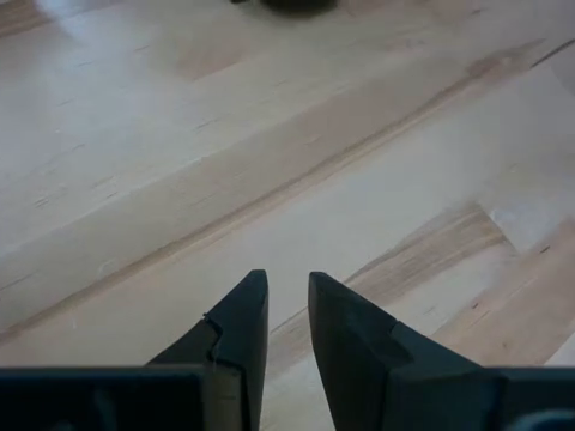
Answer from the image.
[INFO] lens-to-spot at pixel x=308, y=412 distance: 0.165 meters
[INFO] closer one (the spot at pixel x=60, y=259, the spot at pixel x=218, y=190): The spot at pixel x=60, y=259
[INFO] the spot at pixel x=558, y=181 ↔ the spot at pixel x=395, y=241 distance: 0.119 meters
[INFO] the spot at pixel x=175, y=296 depth value: 0.166 meters
[INFO] the spot at pixel x=558, y=181 distance from viewpoint: 0.245 meters
[INFO] sensor-to-spot at pixel x=19, y=144 distance: 0.169 meters
